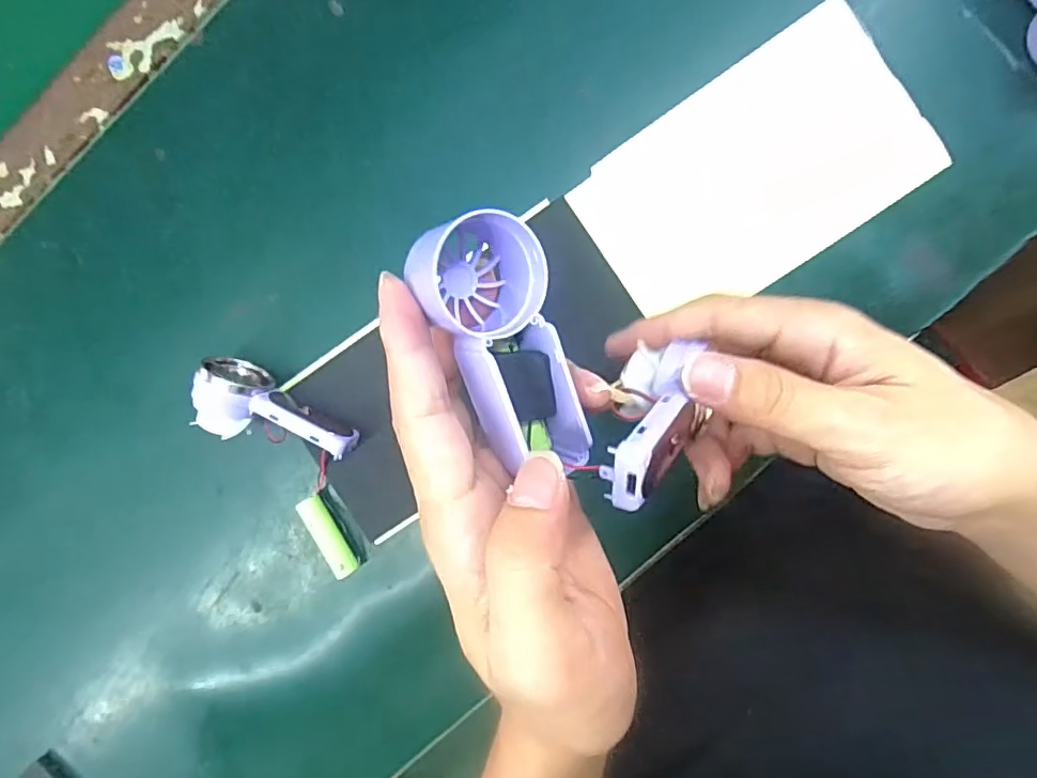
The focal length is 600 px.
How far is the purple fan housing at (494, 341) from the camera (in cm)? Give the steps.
Opposite edges: (452, 219), (581, 468)
Actual span ≈ 9.7 cm
Span in the image = √((581 − 452)² + (468 − 219)²) = 280 px
Distance = focal length × actual span ÷ span in the image = 600 × 9.7 ÷ 280 = 20.8 cm
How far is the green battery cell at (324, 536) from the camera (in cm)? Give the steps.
Opposite edges: (307, 498), (351, 574)
Actual span ≈ 5.2 cm
Span in the image = √((351 − 307)² + (574 − 498)²) = 88 px
Distance = focal length × actual span ÷ span in the image = 600 × 5.2 ÷ 88 = 35.5 cm
